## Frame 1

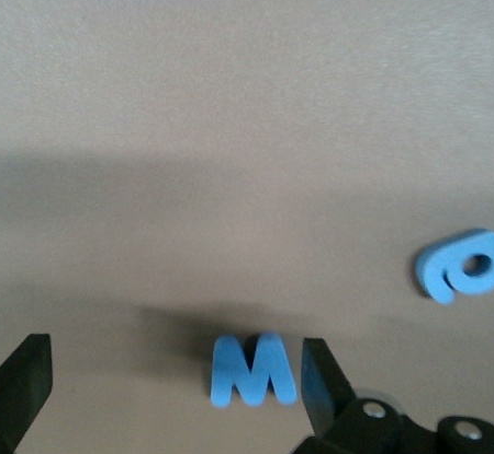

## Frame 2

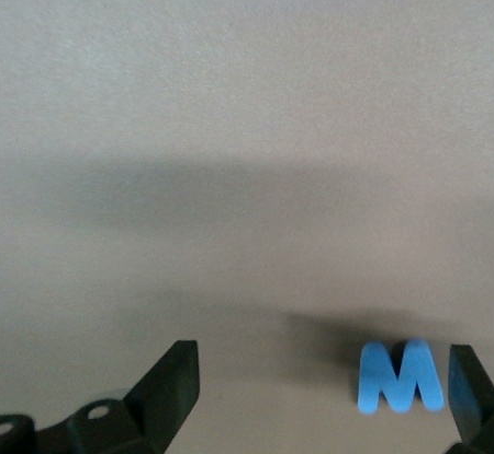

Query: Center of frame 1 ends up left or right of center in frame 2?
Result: right
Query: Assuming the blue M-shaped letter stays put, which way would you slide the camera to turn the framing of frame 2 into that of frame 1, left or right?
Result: right
